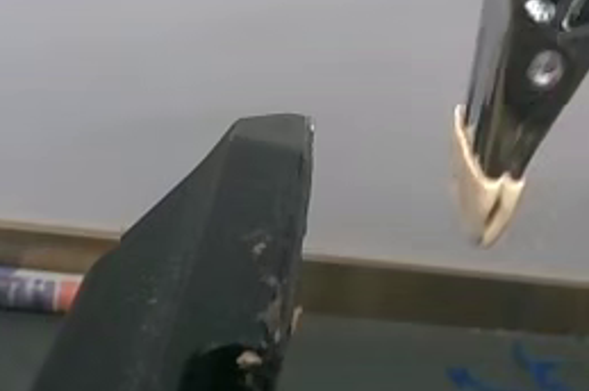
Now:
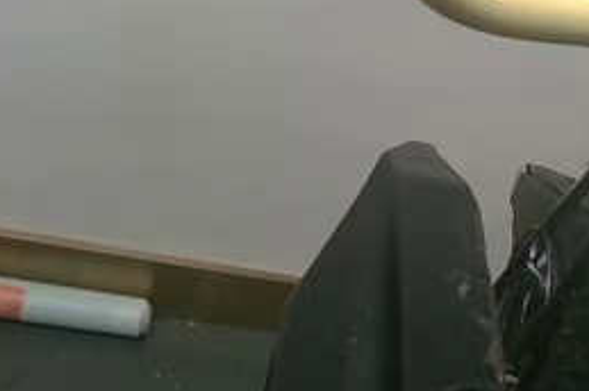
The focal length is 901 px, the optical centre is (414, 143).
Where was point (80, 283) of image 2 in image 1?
hidden
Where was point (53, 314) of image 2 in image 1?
hidden
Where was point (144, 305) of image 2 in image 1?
hidden
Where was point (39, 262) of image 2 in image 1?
hidden
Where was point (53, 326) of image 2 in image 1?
hidden
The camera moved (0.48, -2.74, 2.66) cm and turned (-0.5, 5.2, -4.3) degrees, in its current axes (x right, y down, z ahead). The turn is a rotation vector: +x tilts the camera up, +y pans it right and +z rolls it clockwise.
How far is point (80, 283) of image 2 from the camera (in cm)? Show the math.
Same point in image 1: hidden, so can't triangulate
Depth by eye ≈ 94.2 cm
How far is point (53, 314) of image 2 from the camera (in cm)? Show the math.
Same point in image 1: hidden, so can't triangulate
Depth by eye ≈ 91.1 cm
